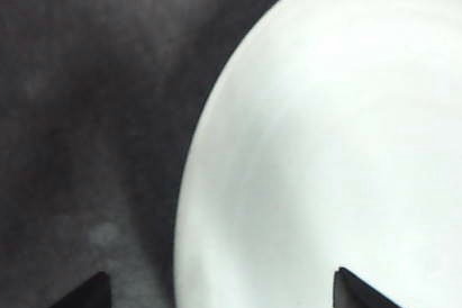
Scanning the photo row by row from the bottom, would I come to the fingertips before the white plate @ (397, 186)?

Yes.

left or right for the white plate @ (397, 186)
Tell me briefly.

Should be right.

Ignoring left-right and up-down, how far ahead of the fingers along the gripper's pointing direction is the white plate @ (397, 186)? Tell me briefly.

The white plate @ (397, 186): 7.3 cm.

